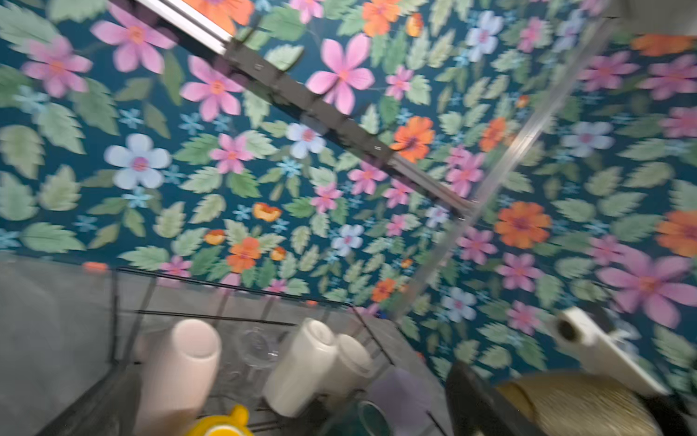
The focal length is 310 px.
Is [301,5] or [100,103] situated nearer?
[100,103]

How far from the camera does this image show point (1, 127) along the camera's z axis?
320mm

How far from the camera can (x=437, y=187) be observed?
84.6 centimetres

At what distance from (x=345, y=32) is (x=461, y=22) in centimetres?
27.3

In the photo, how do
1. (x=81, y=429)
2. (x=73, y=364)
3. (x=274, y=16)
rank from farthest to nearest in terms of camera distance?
(x=274, y=16) → (x=73, y=364) → (x=81, y=429)

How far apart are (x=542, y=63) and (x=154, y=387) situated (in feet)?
3.38

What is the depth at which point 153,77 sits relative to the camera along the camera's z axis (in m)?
0.39

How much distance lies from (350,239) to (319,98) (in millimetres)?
356

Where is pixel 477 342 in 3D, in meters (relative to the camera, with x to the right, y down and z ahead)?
(0.327, 0.304, 0.905)

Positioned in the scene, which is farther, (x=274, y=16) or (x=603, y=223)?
(x=603, y=223)

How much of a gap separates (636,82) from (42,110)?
119.2 cm

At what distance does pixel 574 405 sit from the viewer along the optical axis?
0.981 ft

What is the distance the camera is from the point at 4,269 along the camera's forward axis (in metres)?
0.36

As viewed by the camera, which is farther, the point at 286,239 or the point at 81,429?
the point at 286,239

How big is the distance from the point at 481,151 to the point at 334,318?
0.57 metres

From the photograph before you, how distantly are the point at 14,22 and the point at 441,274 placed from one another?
3.451 ft

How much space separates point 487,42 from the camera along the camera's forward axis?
28.30 inches

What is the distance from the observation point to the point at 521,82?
85.3 centimetres

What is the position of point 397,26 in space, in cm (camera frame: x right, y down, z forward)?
(8.4, -32.6, 57.0)

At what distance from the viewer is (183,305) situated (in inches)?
20.89

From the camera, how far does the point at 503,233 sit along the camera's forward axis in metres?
0.94

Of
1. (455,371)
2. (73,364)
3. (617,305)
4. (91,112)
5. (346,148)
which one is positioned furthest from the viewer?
(617,305)

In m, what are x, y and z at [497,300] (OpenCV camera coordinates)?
(0.379, 0.200, 0.906)
